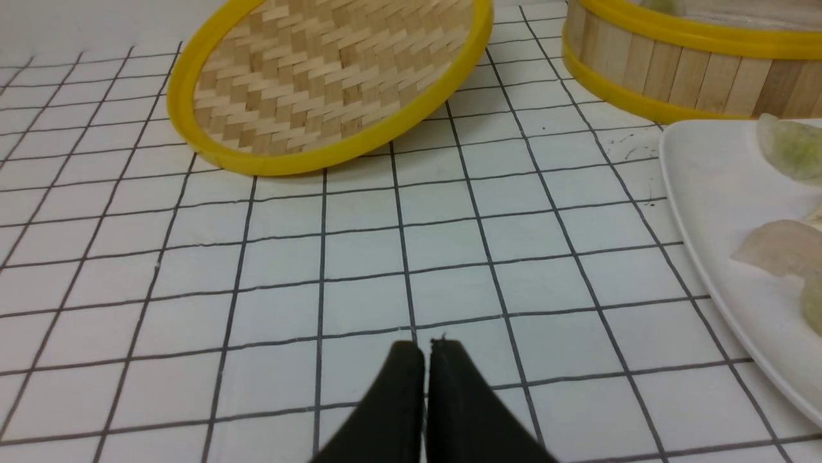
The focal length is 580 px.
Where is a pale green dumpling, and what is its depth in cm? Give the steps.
Location: (788, 139)
Opposite edges: (783, 174), (797, 123)
Span in pixels = √((797 - 783)² + (174 - 123)²) = 53 px
Physical span ≈ 3.2 cm
Distance from the camera = focal length · physical span / span in pixels = 580 · 3.2 / 53 = 35.0 cm
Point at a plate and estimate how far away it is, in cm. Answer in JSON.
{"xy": [732, 195], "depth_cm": 34.6}
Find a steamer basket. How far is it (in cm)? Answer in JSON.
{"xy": [309, 78], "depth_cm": 43.1}
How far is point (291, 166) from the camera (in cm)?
36.6
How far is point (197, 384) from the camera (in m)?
0.27
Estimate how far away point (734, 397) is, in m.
0.26
